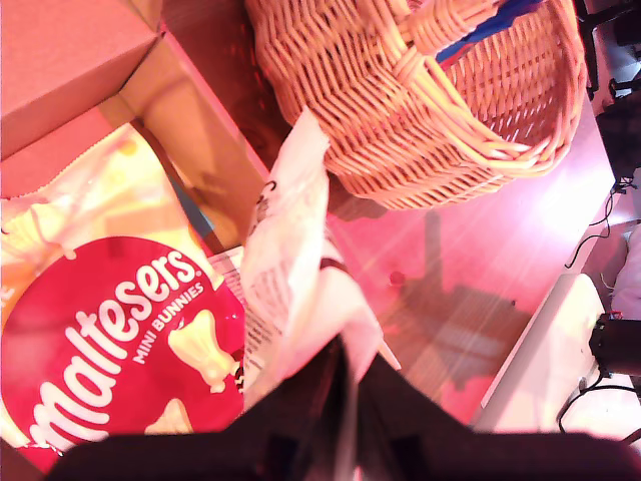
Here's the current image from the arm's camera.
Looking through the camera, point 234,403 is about 9.1 inches away.
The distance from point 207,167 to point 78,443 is 5.3 inches.
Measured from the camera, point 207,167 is 8.8 inches away.
